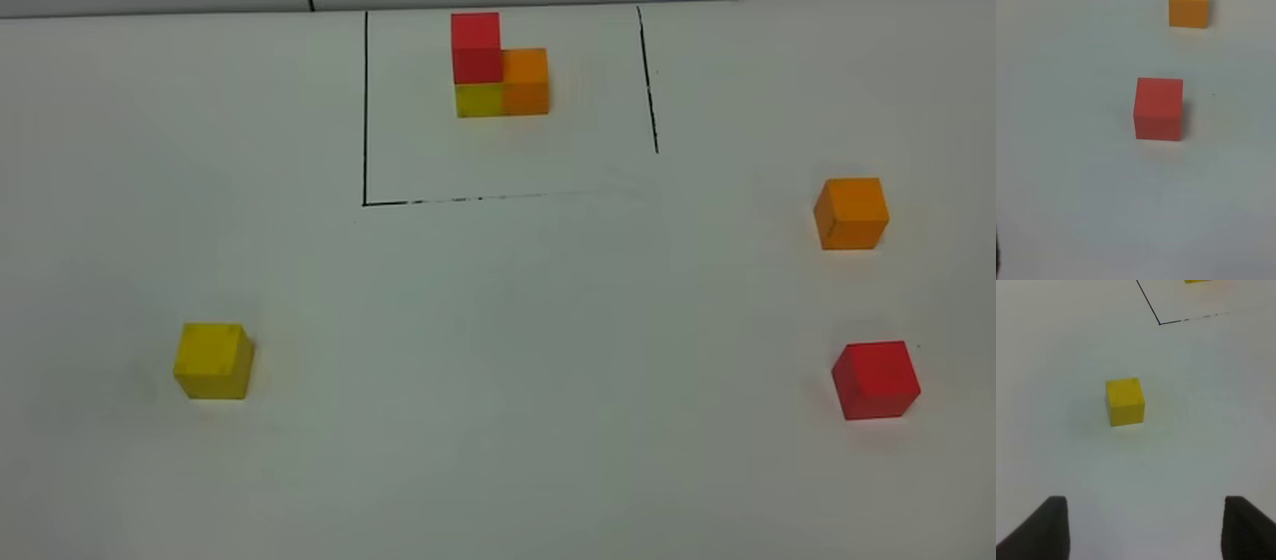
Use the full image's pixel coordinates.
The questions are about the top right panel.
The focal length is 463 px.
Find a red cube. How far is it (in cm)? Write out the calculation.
Pixel: (1159, 108)
Edges: (1157, 139), (1159, 78)
Span in pixels = sqrt((1159 - 1157)**2 + (139 - 78)**2) = 61 px
Actual span ~ 5.4 cm
Distance from the camera = focal length * actual span / span in pixels = 463 * 5.4 / 61 = 41.0 cm
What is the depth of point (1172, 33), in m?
0.496
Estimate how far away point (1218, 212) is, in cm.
37.0
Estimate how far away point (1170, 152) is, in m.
0.406
